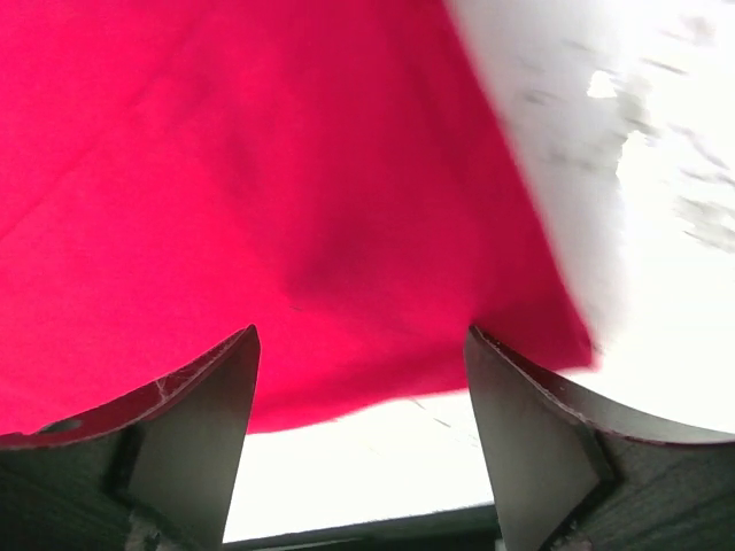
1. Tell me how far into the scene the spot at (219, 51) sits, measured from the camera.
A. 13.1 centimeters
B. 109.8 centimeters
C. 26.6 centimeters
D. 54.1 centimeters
A. 13.1 centimeters
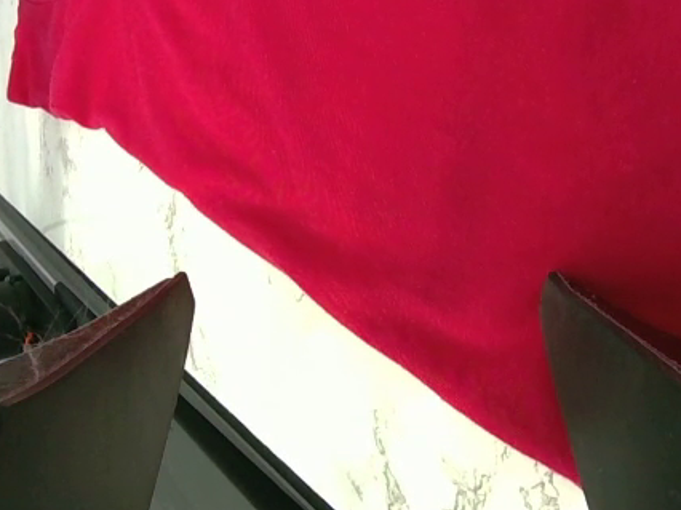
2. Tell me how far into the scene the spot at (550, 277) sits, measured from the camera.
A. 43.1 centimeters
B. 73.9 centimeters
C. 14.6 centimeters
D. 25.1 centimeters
C. 14.6 centimeters
